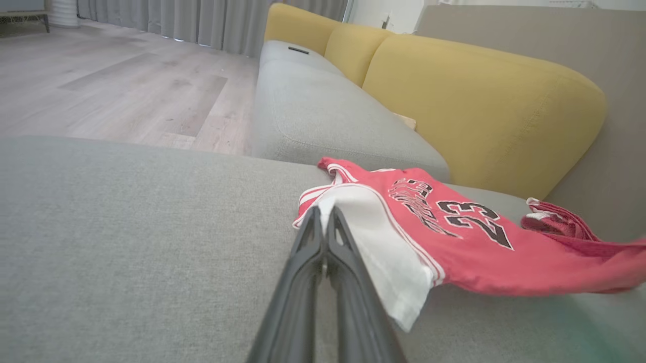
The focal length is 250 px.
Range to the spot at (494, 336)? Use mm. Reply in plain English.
The estimated depth of the spot at (494, 336) from the camera is 216 mm.
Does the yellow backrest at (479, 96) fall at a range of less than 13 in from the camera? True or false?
False
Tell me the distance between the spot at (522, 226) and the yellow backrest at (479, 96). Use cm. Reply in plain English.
The vector from the spot at (522, 226) to the yellow backrest at (479, 96) has a length of 49.7 cm.
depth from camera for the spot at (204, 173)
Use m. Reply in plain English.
In this image, the depth of the spot at (204, 173) is roughly 0.306 m.
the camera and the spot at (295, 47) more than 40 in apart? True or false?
True
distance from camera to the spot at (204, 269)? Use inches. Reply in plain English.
From the viewpoint of this photo, the spot at (204, 269) is 7.7 in away.
